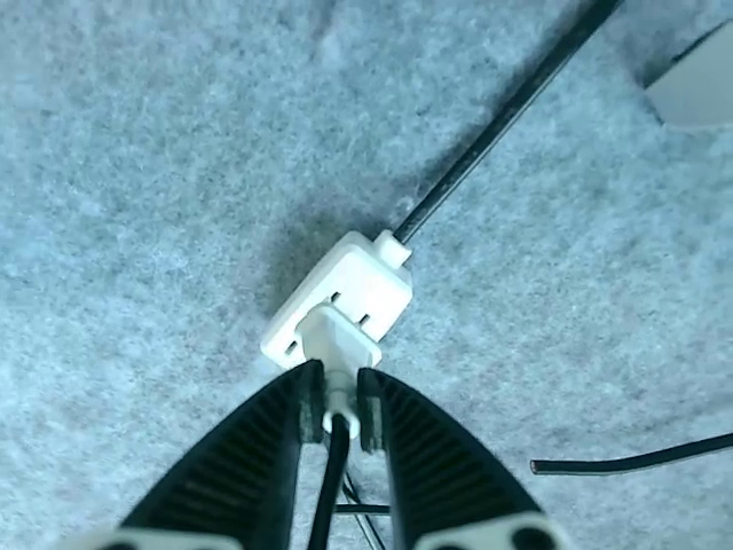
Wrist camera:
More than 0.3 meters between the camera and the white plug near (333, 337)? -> No.
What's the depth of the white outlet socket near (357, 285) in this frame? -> About 0.157 meters.
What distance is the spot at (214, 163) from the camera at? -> About 0.161 meters.
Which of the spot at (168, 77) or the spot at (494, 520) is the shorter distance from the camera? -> The spot at (494, 520).
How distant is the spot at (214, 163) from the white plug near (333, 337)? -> About 0.068 meters.
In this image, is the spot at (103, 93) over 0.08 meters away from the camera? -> Yes.
